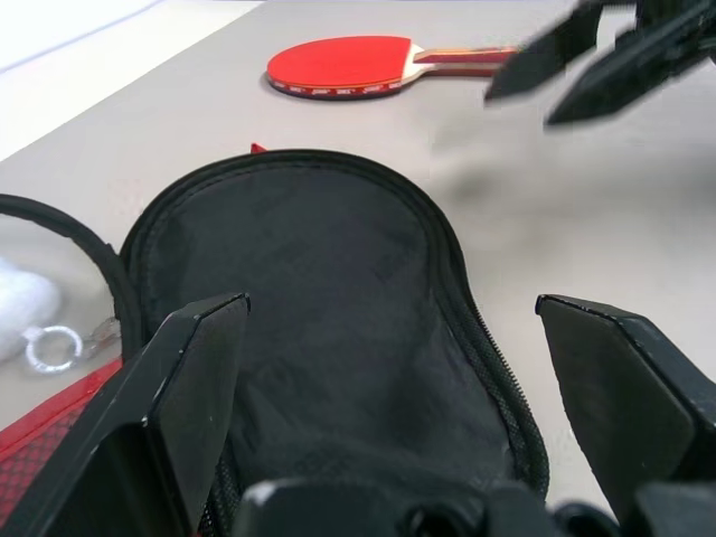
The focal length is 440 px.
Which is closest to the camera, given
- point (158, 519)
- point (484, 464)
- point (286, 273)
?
point (158, 519)

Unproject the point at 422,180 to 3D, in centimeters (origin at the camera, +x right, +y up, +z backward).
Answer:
(4.2, 5.7, -28.5)

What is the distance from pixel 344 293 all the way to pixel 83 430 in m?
0.149

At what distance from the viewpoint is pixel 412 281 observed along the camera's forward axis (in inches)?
8.10

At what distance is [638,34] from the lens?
6.68 inches

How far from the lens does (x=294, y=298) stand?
0.201 meters

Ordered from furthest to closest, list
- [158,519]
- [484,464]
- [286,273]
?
[286,273]
[484,464]
[158,519]

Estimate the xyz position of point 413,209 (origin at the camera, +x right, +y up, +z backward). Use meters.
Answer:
(0.030, 0.032, -0.236)

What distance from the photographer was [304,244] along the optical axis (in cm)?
22.4

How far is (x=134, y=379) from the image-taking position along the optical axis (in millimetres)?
64

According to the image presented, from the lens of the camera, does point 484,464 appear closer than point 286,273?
Yes

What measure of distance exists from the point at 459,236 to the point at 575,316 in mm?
166

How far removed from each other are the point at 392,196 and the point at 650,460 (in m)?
0.193

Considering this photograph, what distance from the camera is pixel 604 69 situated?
0.166 meters

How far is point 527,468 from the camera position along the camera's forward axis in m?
0.146

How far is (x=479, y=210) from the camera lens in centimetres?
26.3

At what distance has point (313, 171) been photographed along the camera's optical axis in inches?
10.22

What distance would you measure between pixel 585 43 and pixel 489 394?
196 millimetres

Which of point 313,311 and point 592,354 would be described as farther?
point 313,311

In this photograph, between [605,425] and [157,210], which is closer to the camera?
[605,425]

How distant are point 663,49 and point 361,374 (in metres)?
0.169

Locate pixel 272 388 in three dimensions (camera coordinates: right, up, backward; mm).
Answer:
(-33, -46, -168)
